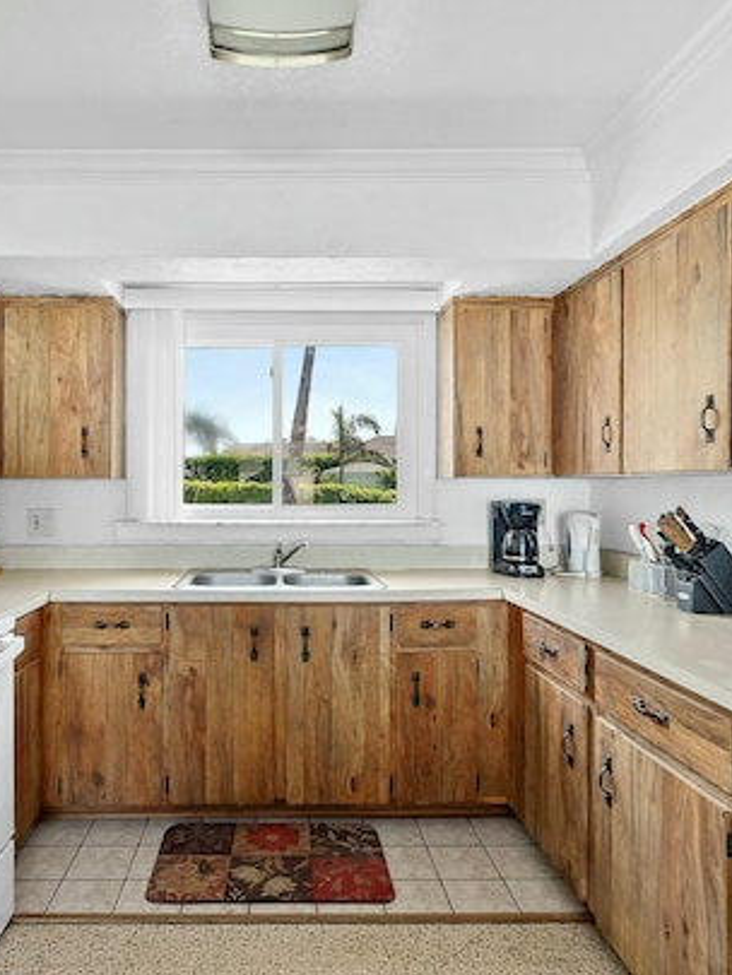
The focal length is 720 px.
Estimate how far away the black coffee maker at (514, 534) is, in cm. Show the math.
Endpoints: (516, 500), (517, 577)
Physical span ≈ 32.3 cm
Span in the image = √((517 - 516)² + (577 - 500)²) = 77 px
Depth = focal length × physical span / span in the image = 720 × 32.3 / 77 = 302.0 cm
